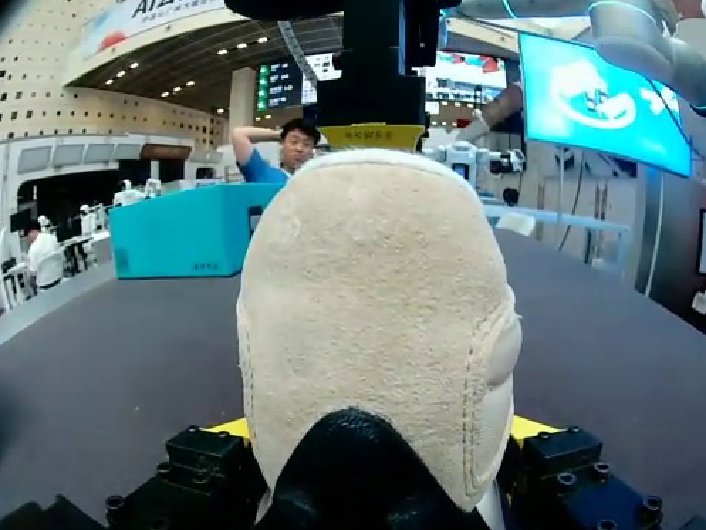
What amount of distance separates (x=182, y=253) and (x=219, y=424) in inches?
14.73

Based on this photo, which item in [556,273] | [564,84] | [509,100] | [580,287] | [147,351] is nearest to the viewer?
[147,351]

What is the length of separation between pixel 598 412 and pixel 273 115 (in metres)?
6.552

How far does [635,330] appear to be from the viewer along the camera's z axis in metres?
0.202

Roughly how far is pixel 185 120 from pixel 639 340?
8.322 m

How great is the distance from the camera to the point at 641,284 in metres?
1.169

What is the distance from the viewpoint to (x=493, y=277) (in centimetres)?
6.4

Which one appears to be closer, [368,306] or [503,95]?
[368,306]

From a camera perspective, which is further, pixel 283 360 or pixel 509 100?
pixel 509 100

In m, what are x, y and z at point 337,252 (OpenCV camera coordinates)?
(-0.003, -0.003, 0.066)

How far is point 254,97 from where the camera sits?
5.580 metres

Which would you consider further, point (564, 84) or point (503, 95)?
point (503, 95)

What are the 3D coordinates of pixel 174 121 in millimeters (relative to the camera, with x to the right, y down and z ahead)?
(-4480, -3640, 5868)

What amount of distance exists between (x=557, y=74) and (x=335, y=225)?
5.697 ft

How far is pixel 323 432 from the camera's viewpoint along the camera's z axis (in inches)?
2.16

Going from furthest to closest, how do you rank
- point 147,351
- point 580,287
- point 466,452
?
point 580,287 > point 147,351 > point 466,452

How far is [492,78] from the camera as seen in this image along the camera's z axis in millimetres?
4364

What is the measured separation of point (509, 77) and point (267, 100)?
15.496 feet

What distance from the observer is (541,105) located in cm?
114.5

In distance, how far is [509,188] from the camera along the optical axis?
4.418 m

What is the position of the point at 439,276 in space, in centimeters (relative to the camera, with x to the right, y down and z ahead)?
(1.9, 0.2, 6.3)

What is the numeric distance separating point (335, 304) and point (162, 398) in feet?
0.562

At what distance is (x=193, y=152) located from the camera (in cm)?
608.7
